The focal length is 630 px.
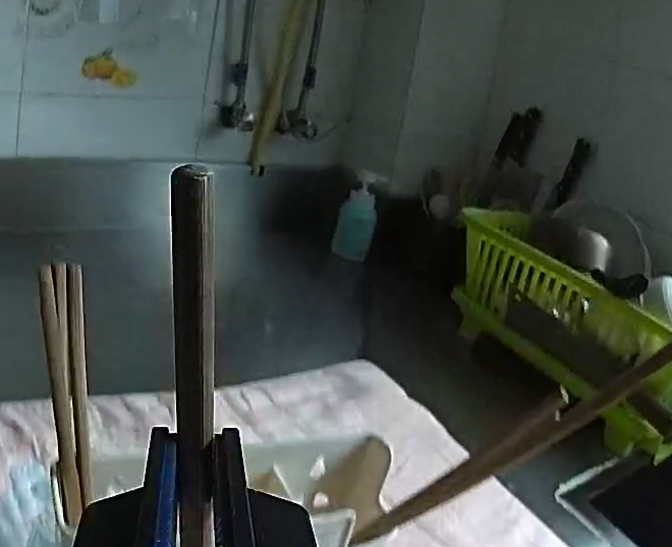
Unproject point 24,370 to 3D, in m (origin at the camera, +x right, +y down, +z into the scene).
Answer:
(-0.324, 0.103, 0.598)

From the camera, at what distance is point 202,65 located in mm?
1062

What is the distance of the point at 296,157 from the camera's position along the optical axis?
124.0cm

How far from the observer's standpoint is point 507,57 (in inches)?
47.64

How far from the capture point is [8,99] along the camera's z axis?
0.89 metres

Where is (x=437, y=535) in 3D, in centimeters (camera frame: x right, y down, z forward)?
(9.6, 22.2, 50.8)

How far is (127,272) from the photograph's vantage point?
2.949ft

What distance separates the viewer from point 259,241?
115.5 centimetres

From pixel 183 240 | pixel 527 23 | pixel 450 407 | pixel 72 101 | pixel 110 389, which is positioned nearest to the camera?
pixel 183 240

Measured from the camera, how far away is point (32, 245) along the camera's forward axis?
2.972 ft

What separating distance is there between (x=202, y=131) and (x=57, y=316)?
2.947ft

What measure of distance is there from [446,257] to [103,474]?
2.988ft

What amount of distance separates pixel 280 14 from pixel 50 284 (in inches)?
37.87

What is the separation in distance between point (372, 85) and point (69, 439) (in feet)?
3.46

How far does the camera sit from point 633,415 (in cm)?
70.7

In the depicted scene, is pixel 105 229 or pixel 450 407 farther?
pixel 105 229

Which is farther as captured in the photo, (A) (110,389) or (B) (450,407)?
(B) (450,407)

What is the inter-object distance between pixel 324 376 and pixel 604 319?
1.197 feet

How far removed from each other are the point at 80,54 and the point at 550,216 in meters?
0.80

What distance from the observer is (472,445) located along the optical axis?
26.95 inches

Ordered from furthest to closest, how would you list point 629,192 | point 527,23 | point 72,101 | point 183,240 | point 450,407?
point 527,23 → point 629,192 → point 72,101 → point 450,407 → point 183,240

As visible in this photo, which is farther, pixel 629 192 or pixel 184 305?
pixel 629 192

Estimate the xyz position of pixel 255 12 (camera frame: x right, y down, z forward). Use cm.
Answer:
(-13.0, -47.3, 106.7)
